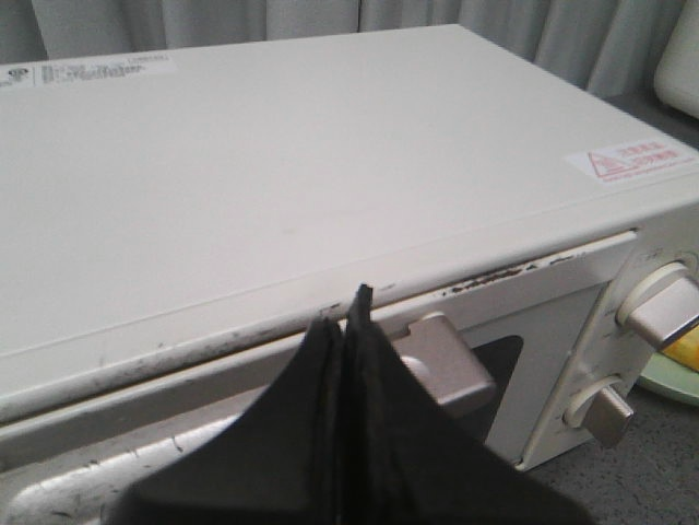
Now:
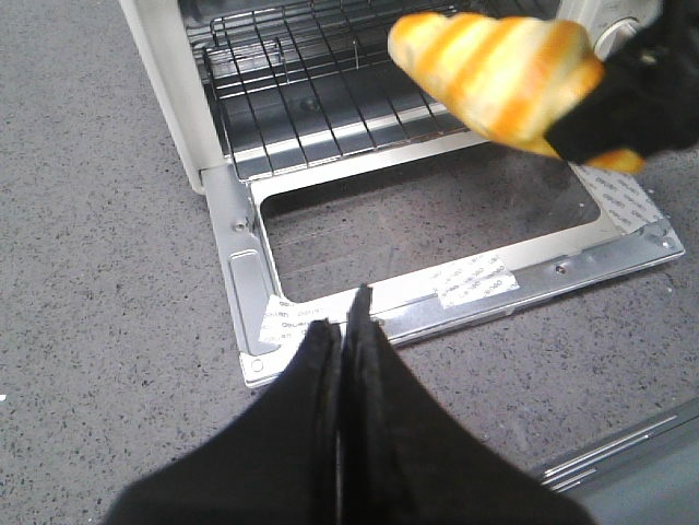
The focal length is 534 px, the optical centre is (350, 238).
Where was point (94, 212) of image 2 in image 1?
out of view
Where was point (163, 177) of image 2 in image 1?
out of view
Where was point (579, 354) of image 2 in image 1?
out of view
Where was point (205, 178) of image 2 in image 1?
out of view
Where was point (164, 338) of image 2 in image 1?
out of view
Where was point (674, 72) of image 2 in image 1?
out of view
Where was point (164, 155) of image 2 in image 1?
out of view
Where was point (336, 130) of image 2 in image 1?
out of view
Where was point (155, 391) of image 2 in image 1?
out of view
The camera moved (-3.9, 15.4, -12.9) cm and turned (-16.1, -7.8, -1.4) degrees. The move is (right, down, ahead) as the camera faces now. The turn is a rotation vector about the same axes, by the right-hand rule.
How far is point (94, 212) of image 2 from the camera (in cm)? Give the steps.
Match in image 1: out of view, so can't triangulate
Depth by eye ~ 41.4 cm
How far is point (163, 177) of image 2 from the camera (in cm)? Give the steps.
Match in image 1: out of view, so can't triangulate
Depth by eye ~ 43.3 cm
